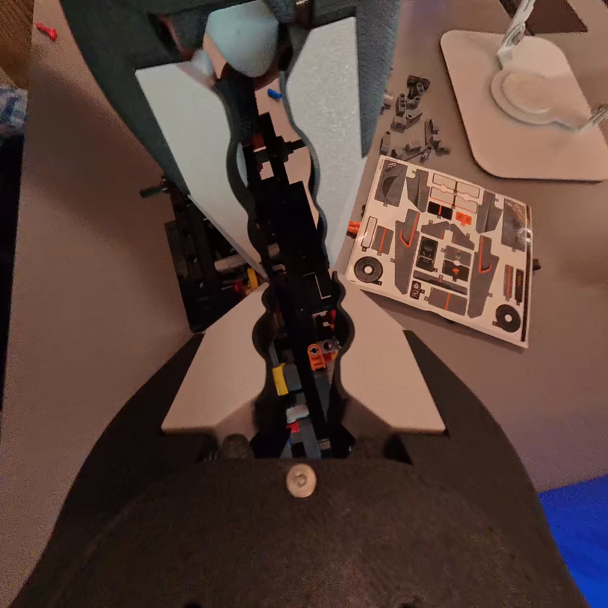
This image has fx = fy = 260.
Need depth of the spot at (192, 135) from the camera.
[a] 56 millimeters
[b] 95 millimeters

b

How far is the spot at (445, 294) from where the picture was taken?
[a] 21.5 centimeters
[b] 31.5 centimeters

a

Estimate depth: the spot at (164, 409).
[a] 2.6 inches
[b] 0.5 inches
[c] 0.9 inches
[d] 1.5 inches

a

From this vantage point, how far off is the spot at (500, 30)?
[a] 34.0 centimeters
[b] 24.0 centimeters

a

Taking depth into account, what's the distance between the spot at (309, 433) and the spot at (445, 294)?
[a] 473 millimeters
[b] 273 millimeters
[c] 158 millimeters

c

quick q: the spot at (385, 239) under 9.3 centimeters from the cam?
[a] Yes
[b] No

b

